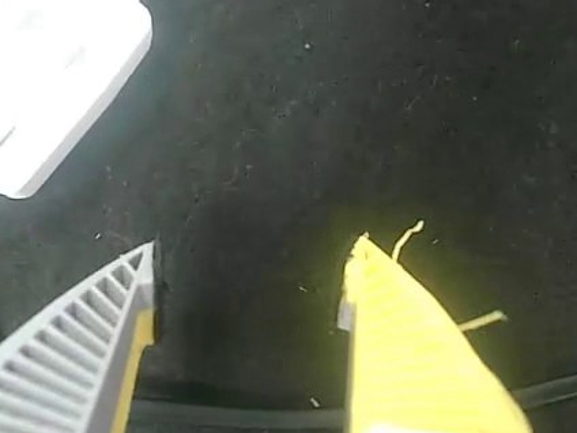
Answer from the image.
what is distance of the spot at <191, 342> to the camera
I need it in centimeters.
15.1
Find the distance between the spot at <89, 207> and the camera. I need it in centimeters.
14.5
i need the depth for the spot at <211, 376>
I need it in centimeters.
15.2
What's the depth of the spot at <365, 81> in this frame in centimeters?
16.0
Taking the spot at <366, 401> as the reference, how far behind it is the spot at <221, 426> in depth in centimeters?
6.2
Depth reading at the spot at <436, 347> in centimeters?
10.0
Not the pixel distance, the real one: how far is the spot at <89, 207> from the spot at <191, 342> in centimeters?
4.1
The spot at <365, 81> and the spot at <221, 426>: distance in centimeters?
9.3
